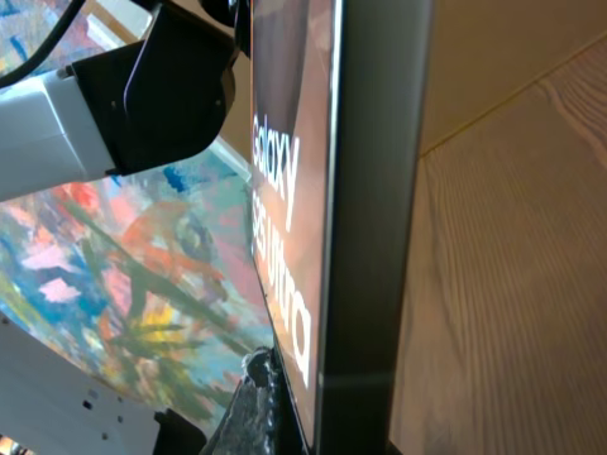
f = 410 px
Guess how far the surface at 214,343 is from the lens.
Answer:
About 1183 mm.
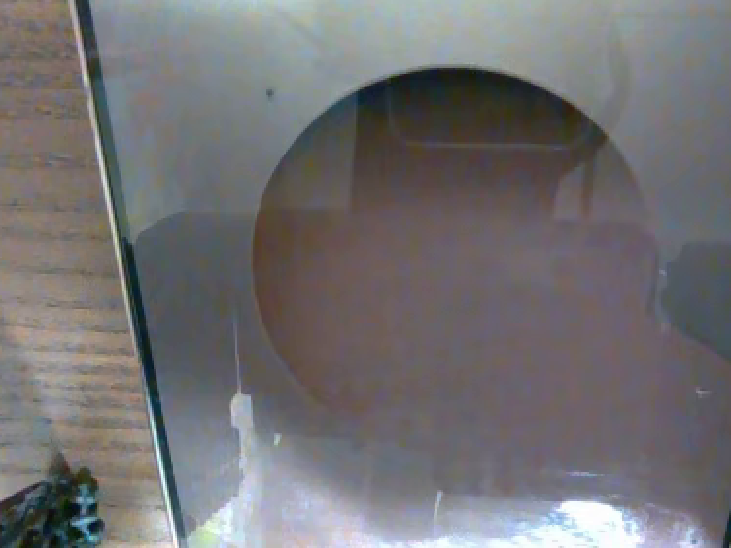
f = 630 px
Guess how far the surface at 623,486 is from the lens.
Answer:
About 81 mm.
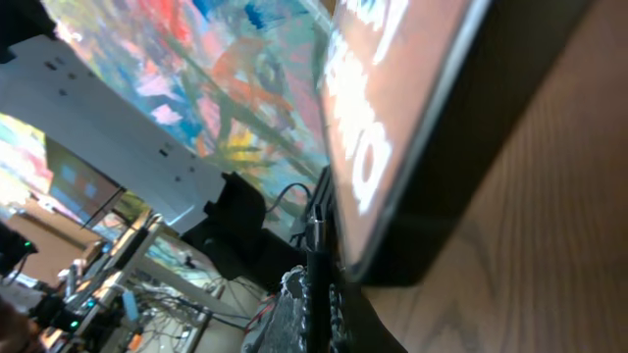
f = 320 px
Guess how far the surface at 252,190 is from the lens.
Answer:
About 352 mm.
